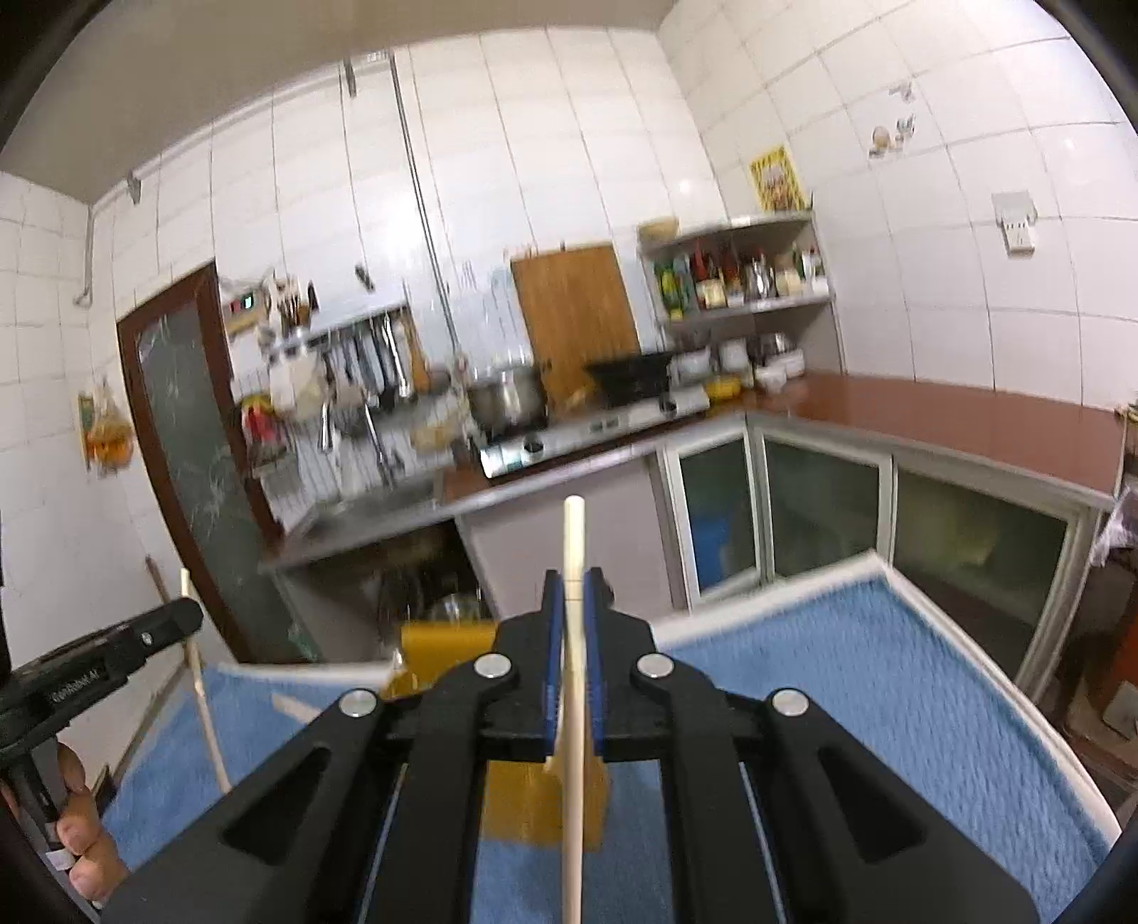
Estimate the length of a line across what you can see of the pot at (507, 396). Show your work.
Physical size ≈ 23.4 cm
Edges: (470, 408), (544, 388)
Size in the image = √((544 − 470)² + (408 − 388)²) = 77 px
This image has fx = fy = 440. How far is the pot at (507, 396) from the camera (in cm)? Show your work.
Distance from the camera = focal length × physical size / size in the image = 440 × 23.4 / 77 = 133.7 cm
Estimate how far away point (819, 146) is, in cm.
107.8
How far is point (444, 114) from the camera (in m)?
1.34
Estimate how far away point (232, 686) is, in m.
0.47
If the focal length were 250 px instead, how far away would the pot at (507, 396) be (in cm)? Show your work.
Distance from the camera = focal length × physical size / size in the image = 250 × 23.4 / 77 = 76.0 cm
